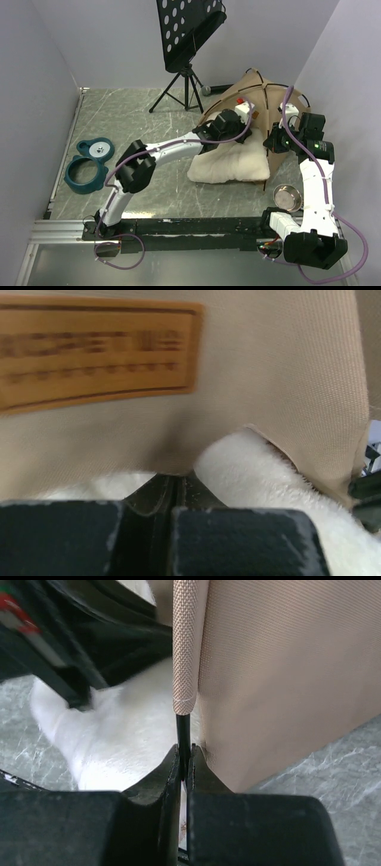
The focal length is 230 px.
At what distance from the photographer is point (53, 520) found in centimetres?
3.3

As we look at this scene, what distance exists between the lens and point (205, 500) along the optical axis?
8.1 cm

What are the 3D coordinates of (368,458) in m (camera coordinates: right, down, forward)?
(0.339, 0.046, 0.436)

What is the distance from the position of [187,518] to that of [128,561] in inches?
0.73

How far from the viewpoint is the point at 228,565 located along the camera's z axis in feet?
0.096

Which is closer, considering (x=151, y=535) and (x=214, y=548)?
(x=214, y=548)

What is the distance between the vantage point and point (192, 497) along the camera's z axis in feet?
0.272

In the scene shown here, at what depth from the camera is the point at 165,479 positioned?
10.3 centimetres

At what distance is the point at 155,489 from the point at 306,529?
0.067 m

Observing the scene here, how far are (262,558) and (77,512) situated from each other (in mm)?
26

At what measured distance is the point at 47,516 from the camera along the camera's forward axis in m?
0.033

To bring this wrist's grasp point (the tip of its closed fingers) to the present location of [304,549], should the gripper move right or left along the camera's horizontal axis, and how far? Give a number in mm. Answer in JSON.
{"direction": "right", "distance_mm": 21}

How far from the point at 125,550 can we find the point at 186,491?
0.163 feet

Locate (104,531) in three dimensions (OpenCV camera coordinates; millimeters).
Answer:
(-12, 14, 32)

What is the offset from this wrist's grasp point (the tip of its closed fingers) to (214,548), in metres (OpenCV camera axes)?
(0.009, -0.003, -0.119)

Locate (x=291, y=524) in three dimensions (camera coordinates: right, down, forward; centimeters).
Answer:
(1.4, 1.3, 3.2)

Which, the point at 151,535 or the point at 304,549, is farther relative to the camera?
the point at 151,535

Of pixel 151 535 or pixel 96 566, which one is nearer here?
pixel 96 566

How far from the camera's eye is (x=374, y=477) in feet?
0.373

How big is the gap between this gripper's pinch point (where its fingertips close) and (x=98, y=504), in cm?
11.5

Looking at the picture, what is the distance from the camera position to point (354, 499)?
12.1 centimetres

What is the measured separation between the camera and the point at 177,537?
0.032 meters

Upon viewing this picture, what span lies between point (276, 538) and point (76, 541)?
1.06 inches
